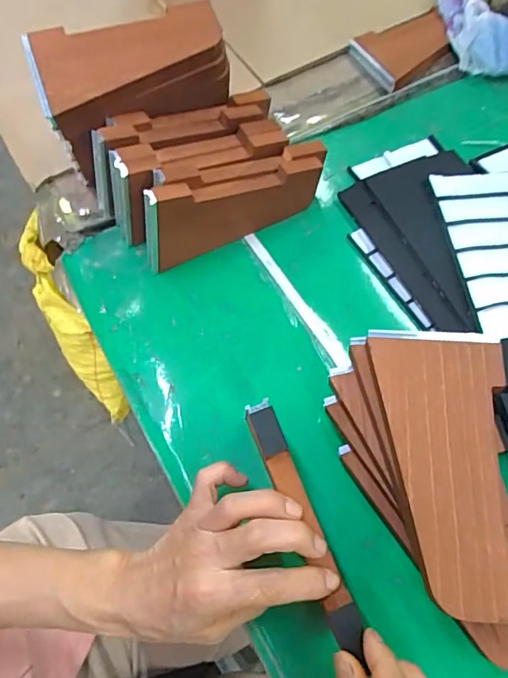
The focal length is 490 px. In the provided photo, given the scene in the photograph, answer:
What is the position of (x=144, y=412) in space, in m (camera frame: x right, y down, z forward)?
(-0.081, 0.056, 0.375)

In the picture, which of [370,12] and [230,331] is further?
[370,12]

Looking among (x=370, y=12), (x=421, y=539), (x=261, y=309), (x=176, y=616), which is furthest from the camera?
(x=370, y=12)

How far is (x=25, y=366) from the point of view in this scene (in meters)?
1.175

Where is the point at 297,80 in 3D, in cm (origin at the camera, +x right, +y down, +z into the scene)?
(4.9, -28.4, 54.3)

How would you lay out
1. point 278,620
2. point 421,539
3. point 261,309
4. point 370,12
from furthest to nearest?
point 370,12 > point 261,309 > point 278,620 > point 421,539

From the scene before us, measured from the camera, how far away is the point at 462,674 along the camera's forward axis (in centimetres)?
28.6

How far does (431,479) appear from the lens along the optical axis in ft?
0.838

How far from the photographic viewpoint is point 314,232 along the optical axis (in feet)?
1.462

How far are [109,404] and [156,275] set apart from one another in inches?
27.49

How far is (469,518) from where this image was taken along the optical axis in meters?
0.244

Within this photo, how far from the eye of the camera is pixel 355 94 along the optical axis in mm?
532

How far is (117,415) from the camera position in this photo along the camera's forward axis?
3.535ft

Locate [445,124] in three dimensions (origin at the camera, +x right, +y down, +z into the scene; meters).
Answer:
(0.203, -0.225, 0.507)

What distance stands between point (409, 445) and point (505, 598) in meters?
0.085

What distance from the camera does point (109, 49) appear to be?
16.09 inches

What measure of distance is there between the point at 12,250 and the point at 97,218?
999mm

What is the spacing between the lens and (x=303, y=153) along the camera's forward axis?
429mm

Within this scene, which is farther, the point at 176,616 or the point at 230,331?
the point at 230,331

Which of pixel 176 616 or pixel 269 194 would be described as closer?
pixel 176 616

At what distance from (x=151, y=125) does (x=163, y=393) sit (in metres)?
0.225

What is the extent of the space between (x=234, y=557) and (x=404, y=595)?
120 millimetres

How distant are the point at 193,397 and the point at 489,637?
0.247m
